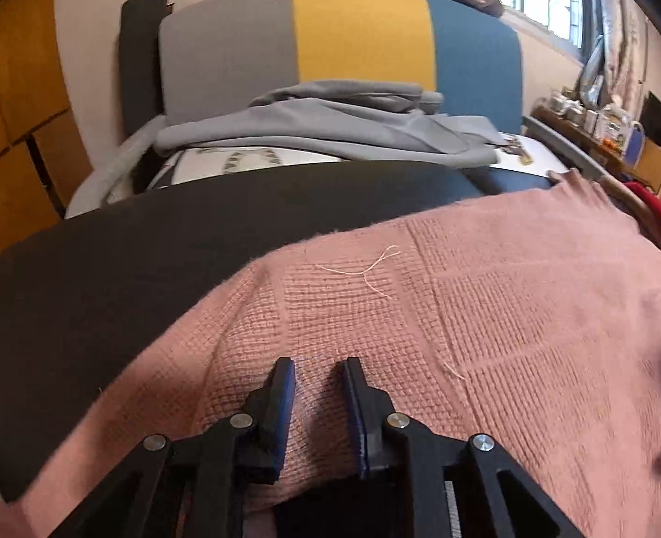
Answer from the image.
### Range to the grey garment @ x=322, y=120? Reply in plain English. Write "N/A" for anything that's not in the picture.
Close to 20.5 inches.

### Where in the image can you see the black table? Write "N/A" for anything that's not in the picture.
x=137, y=255

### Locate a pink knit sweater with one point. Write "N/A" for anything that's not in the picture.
x=507, y=315

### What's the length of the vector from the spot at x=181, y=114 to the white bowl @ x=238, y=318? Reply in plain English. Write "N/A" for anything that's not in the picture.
N/A

